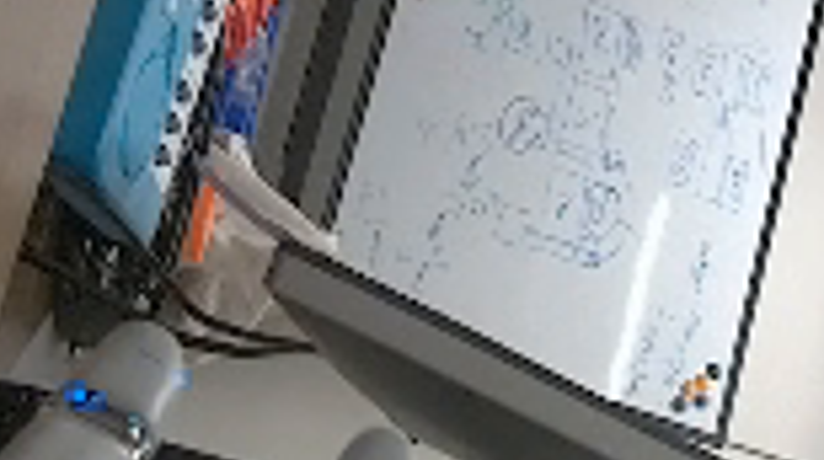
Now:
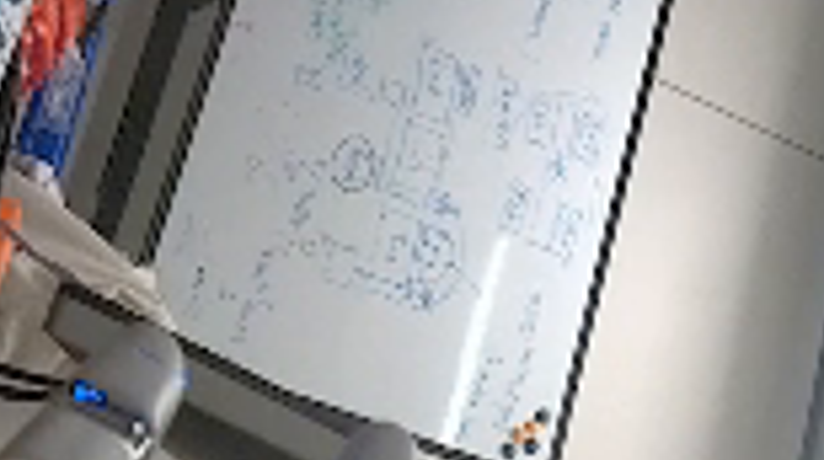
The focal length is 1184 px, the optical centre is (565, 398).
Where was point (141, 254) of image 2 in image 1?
[325, 218]
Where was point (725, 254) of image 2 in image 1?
out of view
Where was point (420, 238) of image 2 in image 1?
[587, 195]
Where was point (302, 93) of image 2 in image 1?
[469, 56]
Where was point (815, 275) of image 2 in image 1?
out of view
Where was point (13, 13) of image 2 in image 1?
out of view
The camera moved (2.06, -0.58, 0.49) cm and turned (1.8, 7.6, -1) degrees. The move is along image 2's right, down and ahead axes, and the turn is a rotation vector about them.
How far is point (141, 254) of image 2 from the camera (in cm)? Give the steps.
In image 1: (325, 218)
Lens distortion: small, but non-square pixels can throw off triangulation
Depth ~ 193.5 cm
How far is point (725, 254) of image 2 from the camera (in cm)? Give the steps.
In image 1: out of view, so can't triangulate
Depth ~ 254.7 cm
